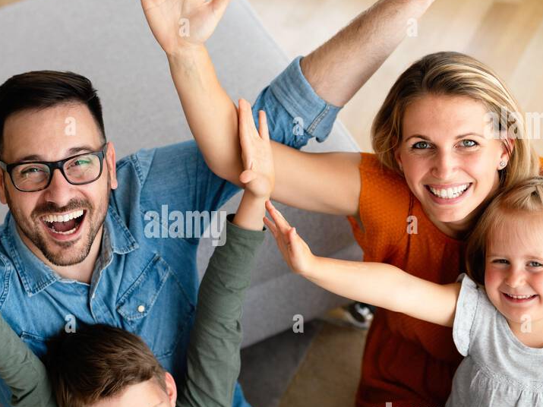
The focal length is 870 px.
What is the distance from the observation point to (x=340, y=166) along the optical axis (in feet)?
5.31

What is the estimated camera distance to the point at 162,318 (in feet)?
5.28

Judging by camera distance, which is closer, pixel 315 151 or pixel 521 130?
pixel 521 130

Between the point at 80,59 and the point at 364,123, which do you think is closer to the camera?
the point at 80,59

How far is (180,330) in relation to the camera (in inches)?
64.6

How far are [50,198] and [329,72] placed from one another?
53cm

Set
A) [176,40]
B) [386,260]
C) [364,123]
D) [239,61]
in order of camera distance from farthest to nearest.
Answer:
[364,123], [239,61], [386,260], [176,40]

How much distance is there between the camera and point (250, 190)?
4.71 ft

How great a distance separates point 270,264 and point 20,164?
0.68 meters

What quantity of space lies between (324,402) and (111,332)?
77cm

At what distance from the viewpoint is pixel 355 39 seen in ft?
5.04

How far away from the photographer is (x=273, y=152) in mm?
1546

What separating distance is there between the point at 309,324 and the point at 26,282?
95cm

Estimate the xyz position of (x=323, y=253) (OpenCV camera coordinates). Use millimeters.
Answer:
(112, 111, 1928)

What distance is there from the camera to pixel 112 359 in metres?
1.43

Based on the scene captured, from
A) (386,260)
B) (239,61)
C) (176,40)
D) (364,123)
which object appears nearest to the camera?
(176,40)

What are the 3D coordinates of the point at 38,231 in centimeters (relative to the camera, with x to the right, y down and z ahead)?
(-39, 5, 143)

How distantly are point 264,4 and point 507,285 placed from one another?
1.95m

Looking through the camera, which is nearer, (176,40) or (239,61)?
(176,40)

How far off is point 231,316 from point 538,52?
181cm

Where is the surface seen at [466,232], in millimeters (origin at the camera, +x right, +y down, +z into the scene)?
(350, 54, 1618)

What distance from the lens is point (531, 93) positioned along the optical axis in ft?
9.14

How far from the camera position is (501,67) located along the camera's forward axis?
2875 millimetres
